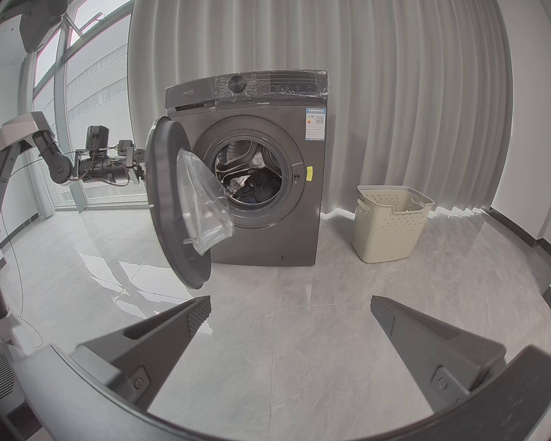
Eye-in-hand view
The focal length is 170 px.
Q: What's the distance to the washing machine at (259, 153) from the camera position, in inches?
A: ~33.2 in
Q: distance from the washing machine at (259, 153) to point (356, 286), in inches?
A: ~31.4 in
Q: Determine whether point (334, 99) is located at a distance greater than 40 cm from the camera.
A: Yes
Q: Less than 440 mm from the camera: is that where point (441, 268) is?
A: No
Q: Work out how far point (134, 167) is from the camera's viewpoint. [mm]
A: ~417 mm
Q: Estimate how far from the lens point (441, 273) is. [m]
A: ~0.686 m
